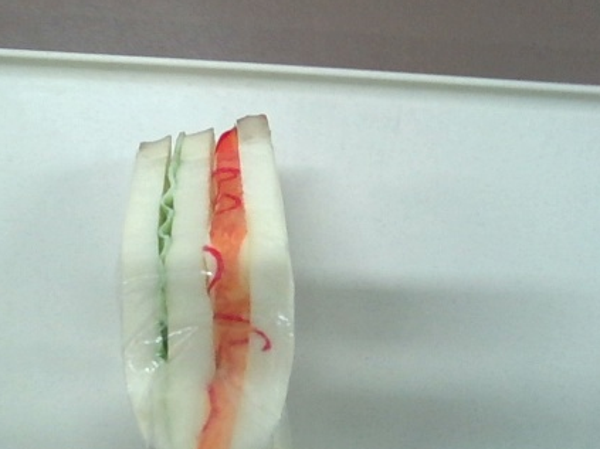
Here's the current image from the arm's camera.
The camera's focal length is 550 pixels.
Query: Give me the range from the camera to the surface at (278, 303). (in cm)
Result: 13.0
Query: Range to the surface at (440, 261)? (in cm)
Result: 27.8
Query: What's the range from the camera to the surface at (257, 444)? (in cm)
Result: 12.2
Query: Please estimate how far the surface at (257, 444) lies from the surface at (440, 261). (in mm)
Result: 178
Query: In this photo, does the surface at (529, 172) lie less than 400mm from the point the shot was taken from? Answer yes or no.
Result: Yes
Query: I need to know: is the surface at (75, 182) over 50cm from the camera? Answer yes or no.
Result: No
